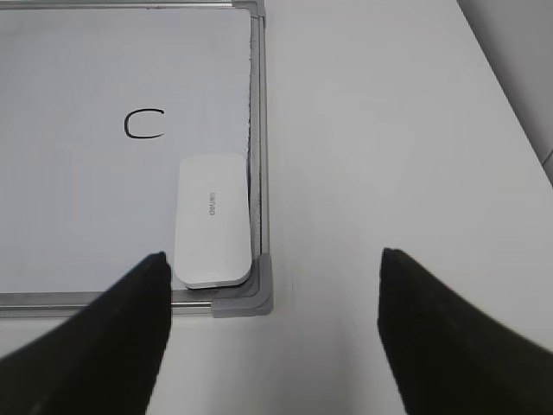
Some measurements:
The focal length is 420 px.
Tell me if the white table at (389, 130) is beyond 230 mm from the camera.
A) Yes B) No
A
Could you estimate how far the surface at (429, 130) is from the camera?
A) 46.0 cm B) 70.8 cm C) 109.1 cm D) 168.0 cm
A
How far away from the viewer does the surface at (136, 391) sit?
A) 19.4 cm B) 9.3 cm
B
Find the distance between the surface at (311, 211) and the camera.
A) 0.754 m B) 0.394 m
B
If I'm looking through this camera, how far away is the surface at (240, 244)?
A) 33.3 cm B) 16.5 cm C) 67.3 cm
A
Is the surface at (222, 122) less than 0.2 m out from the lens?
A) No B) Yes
A
